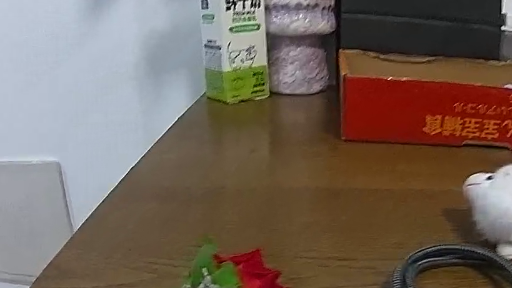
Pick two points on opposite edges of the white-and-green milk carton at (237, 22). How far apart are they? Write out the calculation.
Actual size ≈ 9.4 cm
Edges: (200, 25), (265, 20)
Apparent size = √((265 − 200)² + (25 − 20)²) = 65 px
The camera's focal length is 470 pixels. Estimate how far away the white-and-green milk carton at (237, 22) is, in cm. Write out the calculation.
Depth = focal length × actual size ÷ apparent size = 470 × 9.4 ÷ 65 = 68.0 cm
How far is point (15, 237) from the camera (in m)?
1.016
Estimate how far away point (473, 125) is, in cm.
45.2
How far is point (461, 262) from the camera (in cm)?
26.0
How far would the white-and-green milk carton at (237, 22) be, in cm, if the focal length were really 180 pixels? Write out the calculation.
Depth = focal length × actual size ÷ apparent size = 180 × 9.4 ÷ 65 = 26.0 cm
